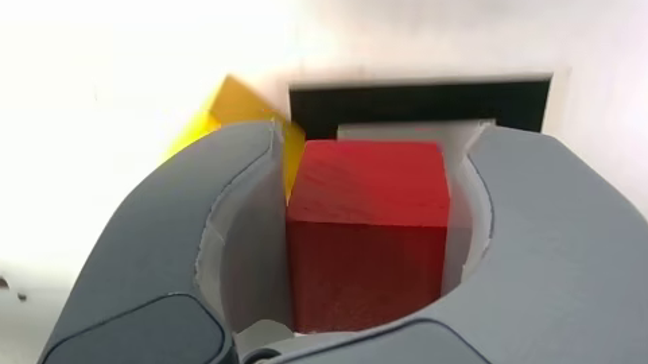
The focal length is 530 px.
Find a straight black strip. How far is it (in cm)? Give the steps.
Location: (508, 103)
Endpoints: (291, 112), (545, 104)
Size in pixels = sqrt((545 - 291)^2 + (112 - 104)^2) = 254 px
True size ≈ 9.7 cm
Distance from the camera = focal length * true size / size in pixels = 530 * 9.7 / 254 = 20.2 cm
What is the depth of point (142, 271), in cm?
8.0
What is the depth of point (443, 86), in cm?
19.9
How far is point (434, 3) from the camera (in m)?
0.184
